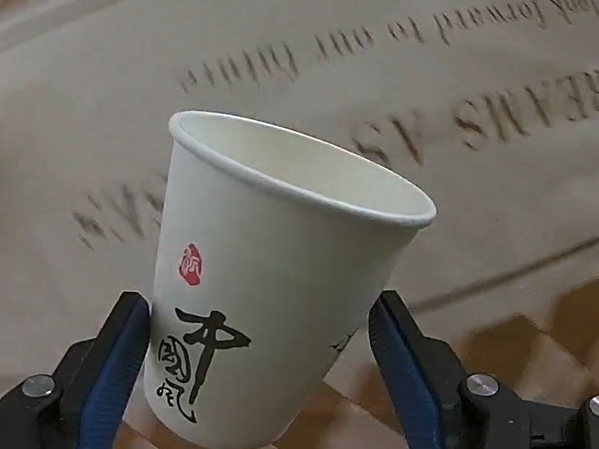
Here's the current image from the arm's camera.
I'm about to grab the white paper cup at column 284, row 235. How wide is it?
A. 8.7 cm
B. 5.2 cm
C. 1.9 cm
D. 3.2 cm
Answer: B
